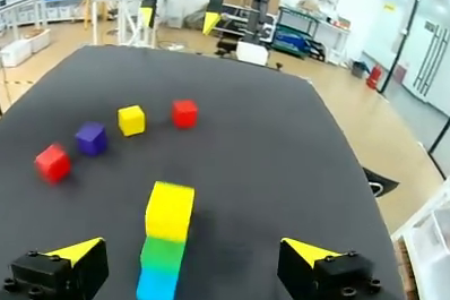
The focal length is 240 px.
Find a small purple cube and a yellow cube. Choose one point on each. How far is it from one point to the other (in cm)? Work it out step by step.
Small purple cube: pixel (93, 135), depth: about 28.5 cm
Yellow cube: pixel (132, 120), depth: about 32.7 cm
Offset across the image: about 4.8 cm
Depth offset = 32.7 - 28.5 = 4.2 cm
Straight-line distance = sqrt(offset across the image^2 + depth offset^2) = sqrt(4.8^2 + 4.2^2) = 6.4 cm
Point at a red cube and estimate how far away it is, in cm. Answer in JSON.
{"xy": [52, 161], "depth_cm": 24.3}
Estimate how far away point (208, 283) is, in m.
0.21
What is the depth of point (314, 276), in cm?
6.7
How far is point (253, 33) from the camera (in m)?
2.25
